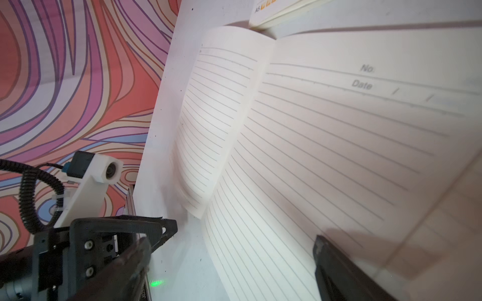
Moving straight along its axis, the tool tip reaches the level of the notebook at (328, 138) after 39 millimetres.
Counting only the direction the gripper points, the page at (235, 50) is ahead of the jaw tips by 170 millimetres.
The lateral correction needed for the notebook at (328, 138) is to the right.
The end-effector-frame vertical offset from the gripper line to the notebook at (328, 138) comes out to 45 millimetres up.
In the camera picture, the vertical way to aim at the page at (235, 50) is up.
